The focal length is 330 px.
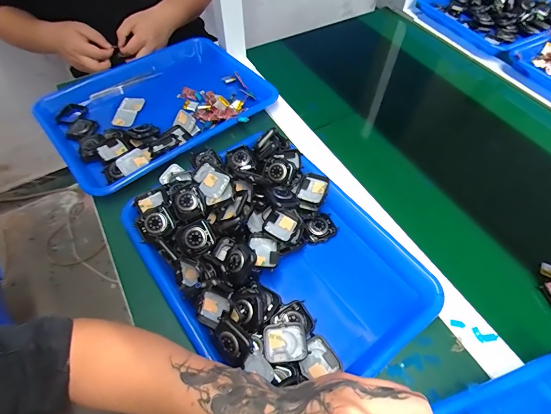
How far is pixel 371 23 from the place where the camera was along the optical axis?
77.1 centimetres

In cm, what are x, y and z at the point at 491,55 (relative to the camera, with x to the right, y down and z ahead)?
(42.3, -29.7, 63.9)

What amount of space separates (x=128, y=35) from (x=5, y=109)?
0.660 metres

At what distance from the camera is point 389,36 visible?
0.787m

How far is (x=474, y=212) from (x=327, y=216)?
71.8cm

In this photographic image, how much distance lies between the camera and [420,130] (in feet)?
5.569

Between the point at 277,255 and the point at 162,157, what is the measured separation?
0.218 metres

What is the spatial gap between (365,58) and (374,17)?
93 mm

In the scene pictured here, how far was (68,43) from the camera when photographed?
0.661 meters

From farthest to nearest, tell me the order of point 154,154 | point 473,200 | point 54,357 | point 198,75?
point 473,200, point 198,75, point 154,154, point 54,357

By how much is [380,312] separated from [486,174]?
2.431 feet

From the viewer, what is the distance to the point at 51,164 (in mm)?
1232

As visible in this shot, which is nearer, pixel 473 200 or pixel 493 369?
pixel 493 369

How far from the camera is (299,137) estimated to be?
58.3cm

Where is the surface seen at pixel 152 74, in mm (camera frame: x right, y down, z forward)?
(-224, -240, 591)

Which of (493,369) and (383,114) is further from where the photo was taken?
(383,114)

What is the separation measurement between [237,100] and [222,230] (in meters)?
0.273

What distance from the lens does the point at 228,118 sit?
0.501 metres

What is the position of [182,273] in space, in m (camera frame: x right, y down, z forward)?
(-0.105, 0.074, 0.365)

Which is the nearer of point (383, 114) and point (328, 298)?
point (328, 298)

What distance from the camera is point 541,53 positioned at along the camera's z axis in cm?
62.8

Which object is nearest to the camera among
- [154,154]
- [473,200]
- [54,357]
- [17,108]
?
[54,357]

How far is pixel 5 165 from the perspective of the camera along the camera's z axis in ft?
3.866
